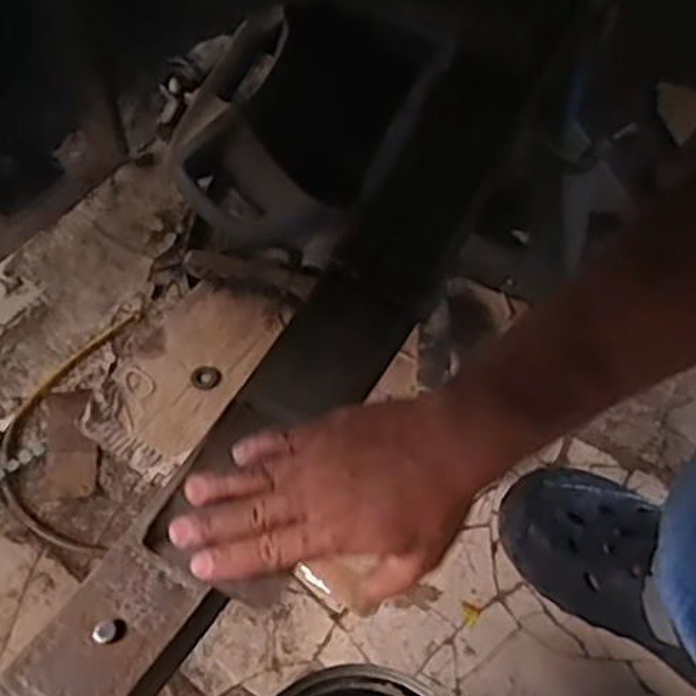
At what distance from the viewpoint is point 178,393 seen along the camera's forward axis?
0.795m

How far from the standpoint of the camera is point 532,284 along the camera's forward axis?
0.857 m

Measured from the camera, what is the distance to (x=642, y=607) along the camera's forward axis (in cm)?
60.1

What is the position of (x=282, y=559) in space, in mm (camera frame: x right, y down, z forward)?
(-36, 115, 439)

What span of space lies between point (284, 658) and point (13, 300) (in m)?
0.485

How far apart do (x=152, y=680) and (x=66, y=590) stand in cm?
32.4

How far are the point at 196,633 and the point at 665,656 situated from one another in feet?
1.239

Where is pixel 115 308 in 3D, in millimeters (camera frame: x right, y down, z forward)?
(-247, -42, 861)

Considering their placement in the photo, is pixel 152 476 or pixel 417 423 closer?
pixel 417 423

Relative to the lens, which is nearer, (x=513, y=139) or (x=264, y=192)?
(x=513, y=139)

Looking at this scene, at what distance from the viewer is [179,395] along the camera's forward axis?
79.5 centimetres

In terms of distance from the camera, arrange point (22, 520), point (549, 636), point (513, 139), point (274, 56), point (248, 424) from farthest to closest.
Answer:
point (274, 56)
point (22, 520)
point (549, 636)
point (513, 139)
point (248, 424)

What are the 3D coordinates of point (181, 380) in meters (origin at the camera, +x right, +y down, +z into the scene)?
(-0.165, 0.032, 0.801)

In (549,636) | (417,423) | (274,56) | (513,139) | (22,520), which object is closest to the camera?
(417,423)

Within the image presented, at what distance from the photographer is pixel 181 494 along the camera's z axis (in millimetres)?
472

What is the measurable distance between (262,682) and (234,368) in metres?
0.305

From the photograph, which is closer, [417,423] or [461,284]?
[417,423]

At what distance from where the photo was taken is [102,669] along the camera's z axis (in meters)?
0.426

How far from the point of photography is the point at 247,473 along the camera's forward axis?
46.3 centimetres

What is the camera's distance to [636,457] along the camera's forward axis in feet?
2.477

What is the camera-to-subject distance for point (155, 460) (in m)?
0.760

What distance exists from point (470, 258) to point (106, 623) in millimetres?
559

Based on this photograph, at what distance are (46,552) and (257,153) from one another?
45.1 centimetres
